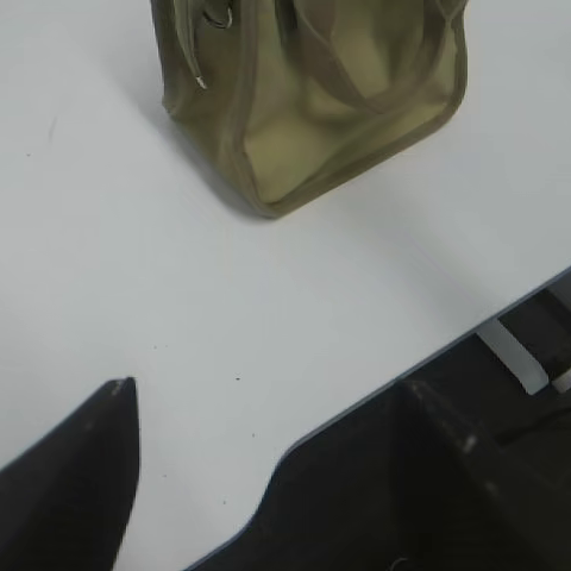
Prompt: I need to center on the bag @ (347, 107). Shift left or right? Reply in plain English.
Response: To center on the bag, the arm must translate right.

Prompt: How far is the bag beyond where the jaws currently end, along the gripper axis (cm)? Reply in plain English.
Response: The fingertips would come level with the bag after a forward move of 33.4 centimeters.

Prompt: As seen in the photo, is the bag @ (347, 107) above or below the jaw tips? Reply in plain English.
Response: In the photo, the bag @ (347, 107) is above the jaw tips.

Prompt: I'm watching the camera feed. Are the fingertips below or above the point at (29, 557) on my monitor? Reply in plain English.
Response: In the image, the fingertips are above the point at (29, 557).

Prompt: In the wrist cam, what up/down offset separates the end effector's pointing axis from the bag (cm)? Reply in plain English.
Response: From the hand camera's perspective, the bag is offset from the gripper centerline by 2.8 centimeters up.

